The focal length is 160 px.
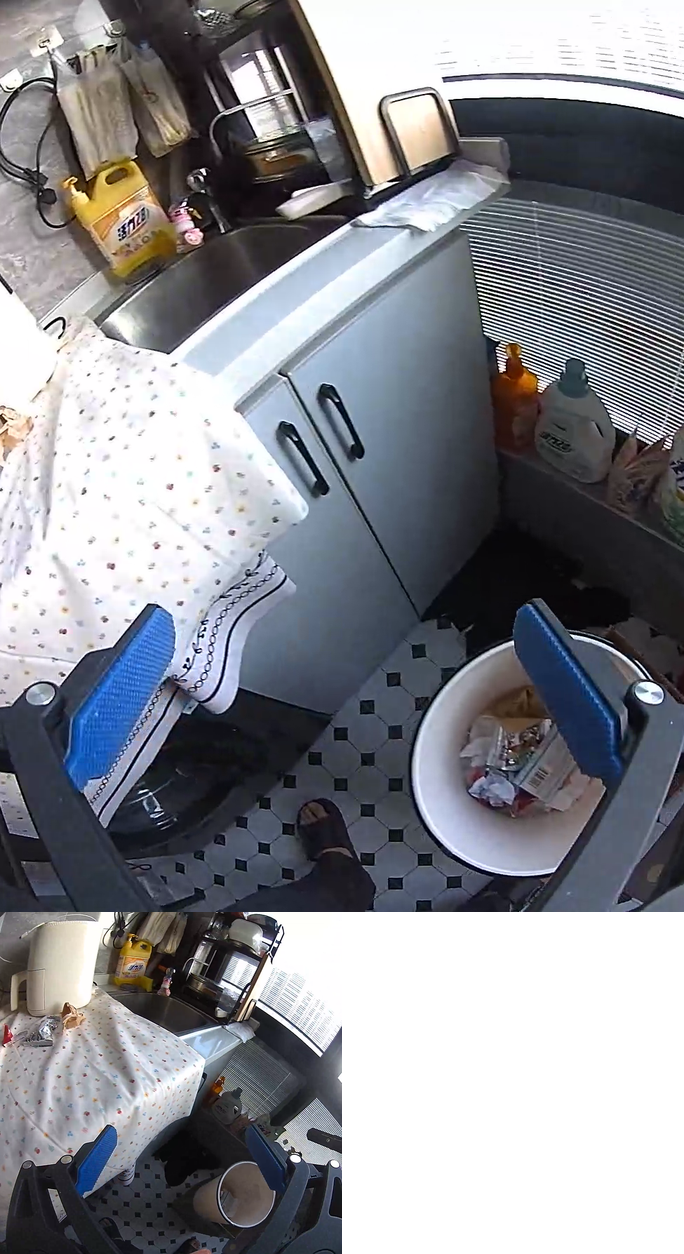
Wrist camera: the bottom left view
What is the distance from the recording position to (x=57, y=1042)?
0.848ft

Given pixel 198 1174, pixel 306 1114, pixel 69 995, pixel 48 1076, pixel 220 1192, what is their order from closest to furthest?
pixel 48 1076, pixel 69 995, pixel 220 1192, pixel 306 1114, pixel 198 1174

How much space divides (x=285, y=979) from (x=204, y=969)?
0.434m

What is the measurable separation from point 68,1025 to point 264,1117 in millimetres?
965

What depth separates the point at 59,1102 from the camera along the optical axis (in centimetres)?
18.8

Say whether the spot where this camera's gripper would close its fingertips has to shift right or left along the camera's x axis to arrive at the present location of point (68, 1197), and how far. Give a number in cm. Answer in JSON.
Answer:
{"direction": "left", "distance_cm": 4.8}

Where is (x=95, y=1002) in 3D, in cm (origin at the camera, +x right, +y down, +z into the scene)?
(-22.8, -23.7, 40.3)

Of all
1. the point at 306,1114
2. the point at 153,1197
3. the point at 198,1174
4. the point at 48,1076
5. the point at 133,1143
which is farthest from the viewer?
the point at 198,1174

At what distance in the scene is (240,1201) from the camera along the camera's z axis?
0.505 m

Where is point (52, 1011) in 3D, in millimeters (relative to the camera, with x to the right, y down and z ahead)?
(-313, -182, 307)

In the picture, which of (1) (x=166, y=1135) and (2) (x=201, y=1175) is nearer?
(1) (x=166, y=1135)

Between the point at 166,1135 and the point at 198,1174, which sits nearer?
the point at 166,1135

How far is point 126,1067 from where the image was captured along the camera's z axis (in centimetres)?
26.6

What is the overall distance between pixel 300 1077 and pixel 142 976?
0.927m

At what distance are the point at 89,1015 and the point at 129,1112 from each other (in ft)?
0.975

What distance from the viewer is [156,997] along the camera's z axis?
0.638m

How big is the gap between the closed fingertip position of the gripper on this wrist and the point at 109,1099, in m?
0.131

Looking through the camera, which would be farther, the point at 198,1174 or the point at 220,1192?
the point at 198,1174

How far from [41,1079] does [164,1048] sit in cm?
24.9

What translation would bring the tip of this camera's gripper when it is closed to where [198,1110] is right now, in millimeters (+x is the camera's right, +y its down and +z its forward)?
(171, 146, 893)

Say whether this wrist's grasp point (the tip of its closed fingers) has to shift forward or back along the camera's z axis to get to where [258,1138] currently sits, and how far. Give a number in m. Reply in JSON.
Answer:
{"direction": "back", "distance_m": 0.045}

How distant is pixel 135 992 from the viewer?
579mm

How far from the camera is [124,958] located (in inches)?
19.47

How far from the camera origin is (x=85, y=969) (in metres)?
0.294

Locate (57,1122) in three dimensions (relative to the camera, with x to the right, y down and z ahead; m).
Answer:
(-0.150, 0.052, 0.169)

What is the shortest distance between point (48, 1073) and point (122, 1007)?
11.83 inches

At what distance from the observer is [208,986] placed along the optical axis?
0.578 meters
